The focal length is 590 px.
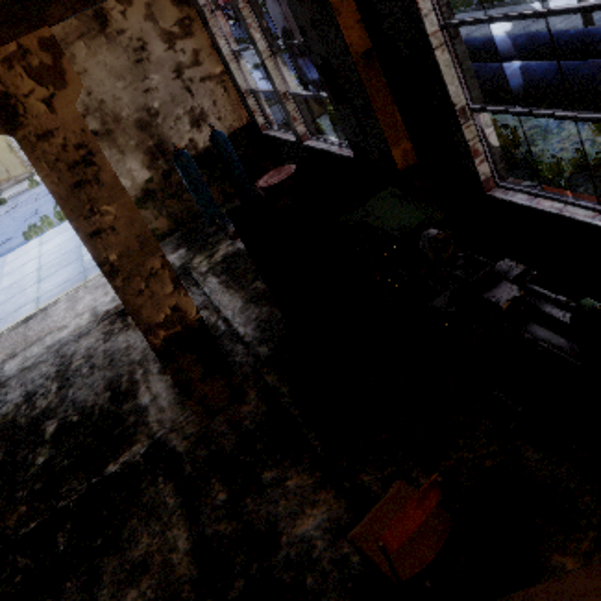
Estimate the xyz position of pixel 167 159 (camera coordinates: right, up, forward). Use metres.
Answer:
(-2.48, 2.68, 10.66)

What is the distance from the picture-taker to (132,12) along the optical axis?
9.49 meters

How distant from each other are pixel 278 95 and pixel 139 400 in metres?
4.80

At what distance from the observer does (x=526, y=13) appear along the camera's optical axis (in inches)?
147

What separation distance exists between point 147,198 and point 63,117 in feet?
20.3

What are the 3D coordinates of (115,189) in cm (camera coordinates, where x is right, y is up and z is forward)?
(-162, 101, 506)

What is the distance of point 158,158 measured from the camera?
34.7ft

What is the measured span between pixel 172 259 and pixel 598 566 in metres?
8.38

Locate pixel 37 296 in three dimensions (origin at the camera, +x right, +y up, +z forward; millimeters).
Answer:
(-5273, 207, 12039)

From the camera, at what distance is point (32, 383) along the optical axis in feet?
28.6

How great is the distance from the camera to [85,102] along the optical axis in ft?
32.0

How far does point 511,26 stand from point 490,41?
5818 millimetres

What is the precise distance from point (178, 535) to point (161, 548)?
0.15m

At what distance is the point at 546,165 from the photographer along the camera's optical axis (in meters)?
7.16

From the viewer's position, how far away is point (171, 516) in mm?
5472

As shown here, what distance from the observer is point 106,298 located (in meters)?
10.1

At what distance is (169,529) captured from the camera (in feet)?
17.6
